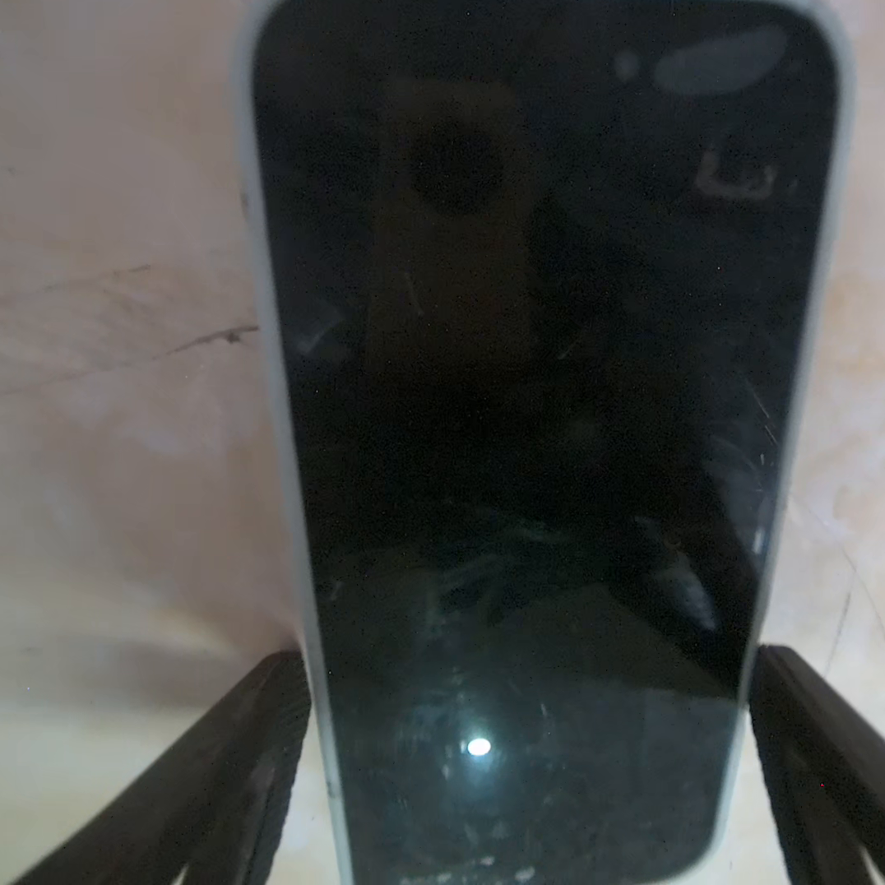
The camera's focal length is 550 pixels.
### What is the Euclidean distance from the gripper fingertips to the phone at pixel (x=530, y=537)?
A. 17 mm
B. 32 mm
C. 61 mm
B.

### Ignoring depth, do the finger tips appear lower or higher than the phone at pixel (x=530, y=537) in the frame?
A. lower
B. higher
A.

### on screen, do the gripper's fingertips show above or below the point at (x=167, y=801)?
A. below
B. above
B.

